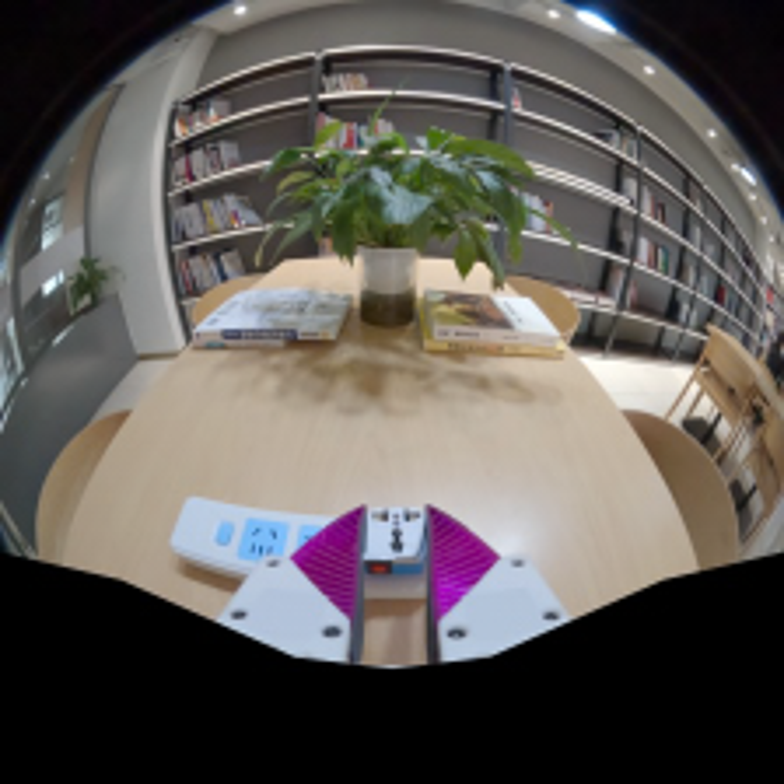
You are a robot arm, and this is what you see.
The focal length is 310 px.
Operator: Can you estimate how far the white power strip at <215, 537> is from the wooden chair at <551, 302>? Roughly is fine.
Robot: 38 in
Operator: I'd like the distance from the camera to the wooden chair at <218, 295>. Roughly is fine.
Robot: 29 in
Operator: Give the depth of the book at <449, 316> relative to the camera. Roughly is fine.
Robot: 18 in
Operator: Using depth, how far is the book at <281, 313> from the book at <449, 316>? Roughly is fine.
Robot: 11 in
